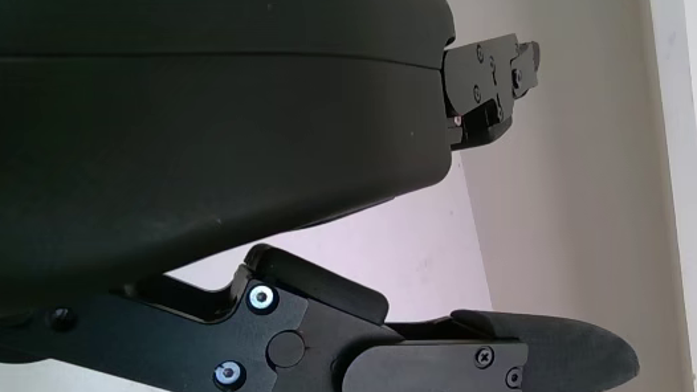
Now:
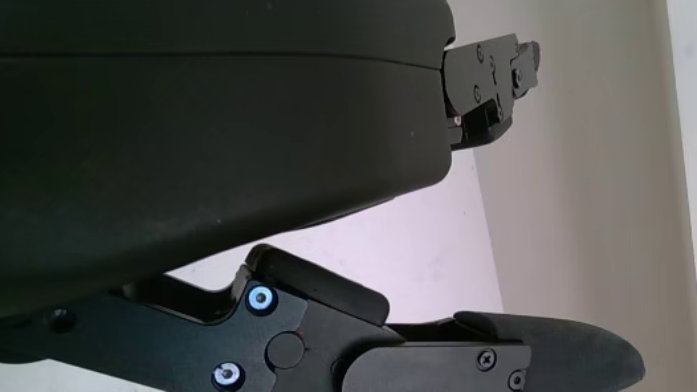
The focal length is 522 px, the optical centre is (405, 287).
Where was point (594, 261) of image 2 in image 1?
[582, 258]
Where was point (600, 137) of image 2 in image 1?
[587, 134]
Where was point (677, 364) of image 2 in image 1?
[664, 358]
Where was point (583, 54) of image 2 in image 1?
[569, 52]
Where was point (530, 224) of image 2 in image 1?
[518, 222]
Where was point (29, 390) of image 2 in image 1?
out of view
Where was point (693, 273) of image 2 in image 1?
[679, 269]
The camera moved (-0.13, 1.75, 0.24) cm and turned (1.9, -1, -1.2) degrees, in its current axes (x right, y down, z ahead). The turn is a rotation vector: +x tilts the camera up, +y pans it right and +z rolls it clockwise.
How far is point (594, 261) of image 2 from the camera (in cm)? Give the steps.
Same point in image 1: (582, 258)
Lens distortion: small
Corrected for the turn = (582, 258) rotated by (-1.9, 1, 1.2) degrees = (592, 279)
Disparity in y = 279 - 261 = 18 px
Pixels from centre = 279 - 287 = -8 px
Depth = (focal length * move down - pixels from centre * move ahead) / disparity = (522 * 1.75 - (-8) * 0.24) / 18 = (913.5 - (-1.92)) / 18 = 915.42 / 18 = 50.9 cm
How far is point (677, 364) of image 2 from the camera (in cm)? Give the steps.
Same point in image 1: (664, 358)
Lens distortion: small
Corrected for the turn = (664, 358) rotated by (-1.9, 1, 1.2) degrees = (675, 382)
Disparity in y = 382 - 364 = 18 px
Pixels from centre = 382 - 287 = 95 px
Depth = (focal length * move down - pixels from centre * move ahead) / disparity = (522 * 1.75 - 95 * 0.24) / 18 = (913.5 - 22.8) / 18 = 890.7 / 18 = 49.5 cm
